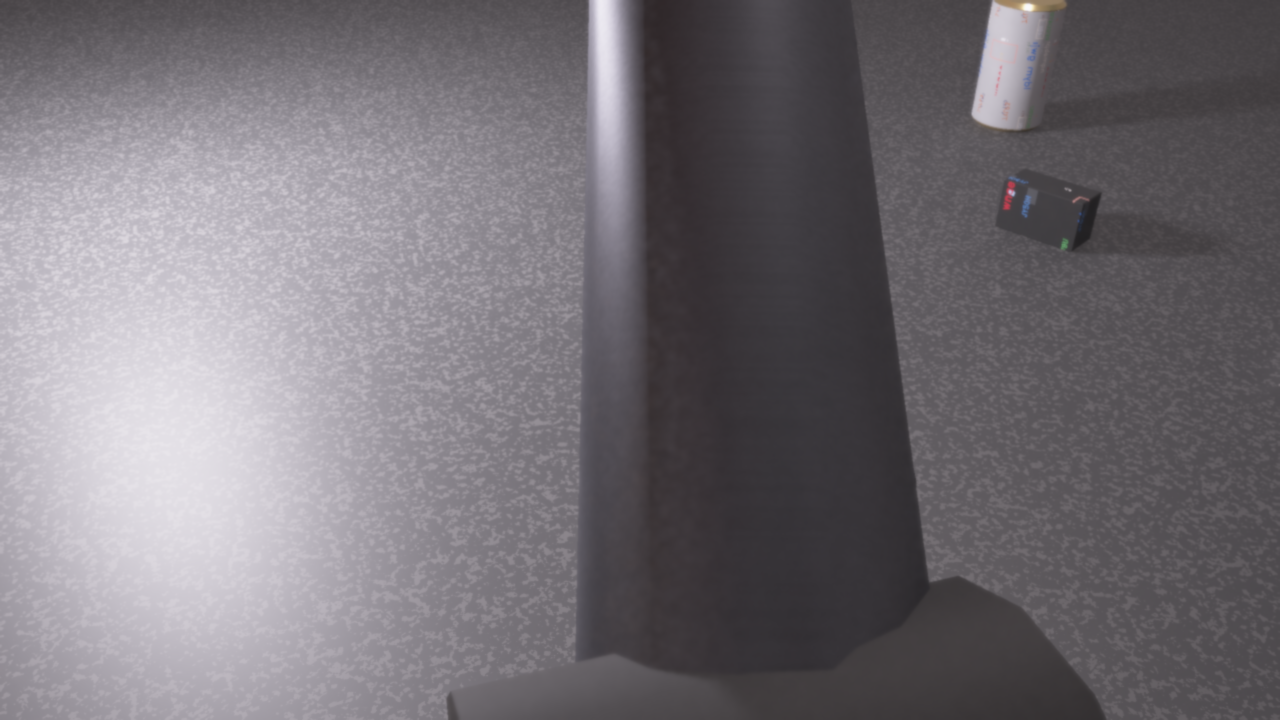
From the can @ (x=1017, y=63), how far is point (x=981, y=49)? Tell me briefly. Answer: My estimate is 28.2 centimeters.
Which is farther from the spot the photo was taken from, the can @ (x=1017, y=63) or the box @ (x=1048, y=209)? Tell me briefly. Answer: The can is deeper.
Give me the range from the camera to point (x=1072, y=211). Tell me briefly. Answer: It's roughly 85.0 centimeters from the lens.
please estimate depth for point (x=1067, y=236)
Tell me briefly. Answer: Roughly 86.1 centimeters.
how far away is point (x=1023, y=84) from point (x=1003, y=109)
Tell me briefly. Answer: It's about 2.9 centimeters.
